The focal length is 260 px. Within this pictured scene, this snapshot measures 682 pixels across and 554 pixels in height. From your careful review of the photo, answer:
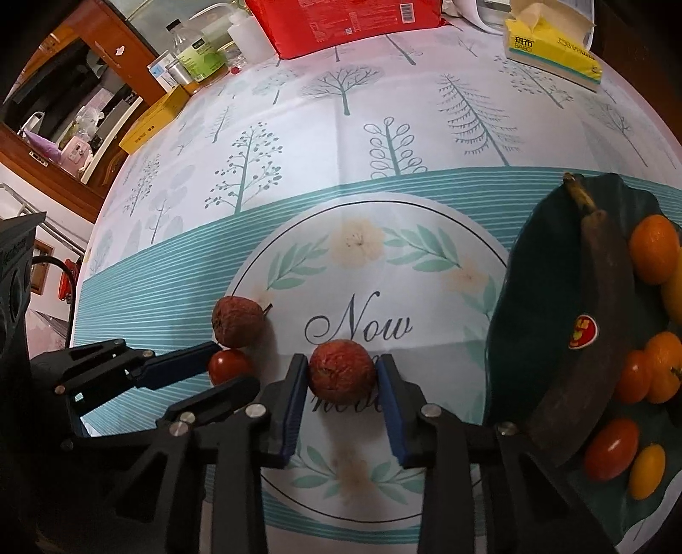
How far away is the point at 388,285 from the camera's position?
0.138 meters

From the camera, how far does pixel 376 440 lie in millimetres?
115

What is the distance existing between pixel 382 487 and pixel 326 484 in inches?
1.21

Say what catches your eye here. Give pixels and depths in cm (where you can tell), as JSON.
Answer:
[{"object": "blackened banana", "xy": [596, 298]}, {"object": "dark green dish", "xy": [546, 238], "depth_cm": 9.4}, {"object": "wrinkled reddish-brown fruit", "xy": [342, 370], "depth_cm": 10.2}]

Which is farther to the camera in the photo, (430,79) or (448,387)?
(430,79)

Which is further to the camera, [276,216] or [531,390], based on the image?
[276,216]

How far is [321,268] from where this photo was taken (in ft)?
0.499

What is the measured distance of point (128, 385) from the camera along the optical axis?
0.101 metres

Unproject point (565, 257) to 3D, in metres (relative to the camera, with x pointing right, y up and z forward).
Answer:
(0.112, 0.018, 0.094)

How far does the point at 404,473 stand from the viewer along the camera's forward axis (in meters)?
0.106

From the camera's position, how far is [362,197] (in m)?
0.159

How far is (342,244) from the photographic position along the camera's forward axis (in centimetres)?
15.3

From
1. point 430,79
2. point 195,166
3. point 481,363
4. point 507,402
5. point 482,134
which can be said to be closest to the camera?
point 507,402

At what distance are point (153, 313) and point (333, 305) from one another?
172 mm

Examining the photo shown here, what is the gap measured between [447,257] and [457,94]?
170 millimetres

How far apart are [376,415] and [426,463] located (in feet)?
0.197

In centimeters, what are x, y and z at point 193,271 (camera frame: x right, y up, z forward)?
(-12.0, 1.7, 18.5)

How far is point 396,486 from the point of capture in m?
0.104
